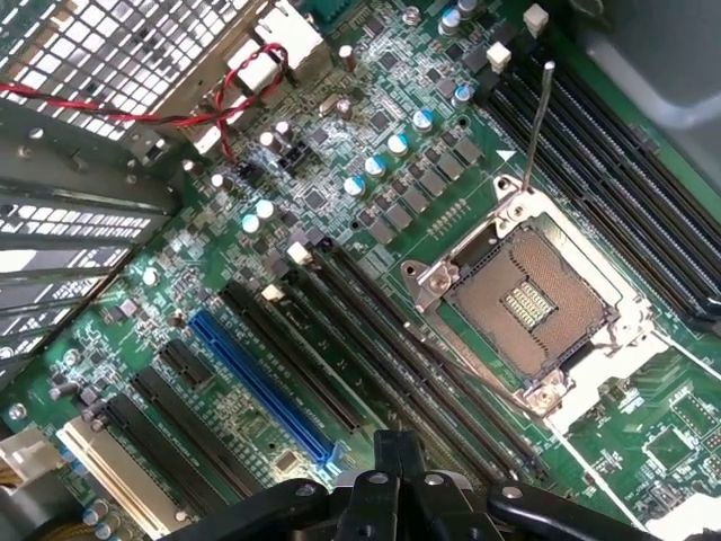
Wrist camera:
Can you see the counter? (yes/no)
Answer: No.
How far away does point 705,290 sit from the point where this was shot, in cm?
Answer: That's 18.9cm.
